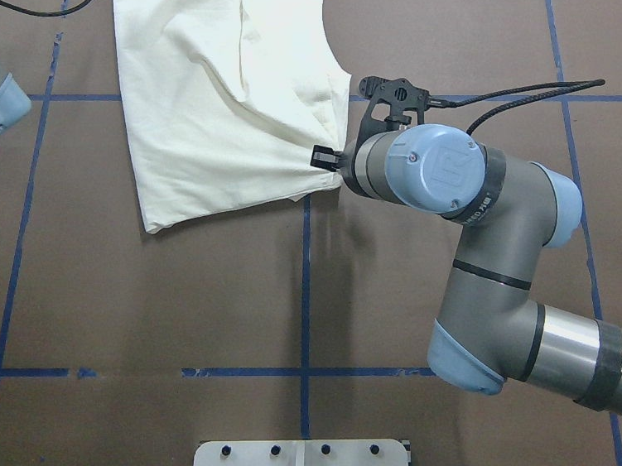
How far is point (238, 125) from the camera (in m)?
0.859
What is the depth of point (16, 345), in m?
0.764
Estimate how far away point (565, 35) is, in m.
0.939
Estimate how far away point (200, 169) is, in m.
0.827
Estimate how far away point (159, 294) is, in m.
0.791
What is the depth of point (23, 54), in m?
0.925
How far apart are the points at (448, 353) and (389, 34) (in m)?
0.559
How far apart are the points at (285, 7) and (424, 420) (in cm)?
64.6
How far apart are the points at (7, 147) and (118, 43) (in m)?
0.229
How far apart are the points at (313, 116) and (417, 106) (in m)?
0.249
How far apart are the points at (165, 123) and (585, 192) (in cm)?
62.7
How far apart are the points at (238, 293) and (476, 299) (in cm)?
36.8
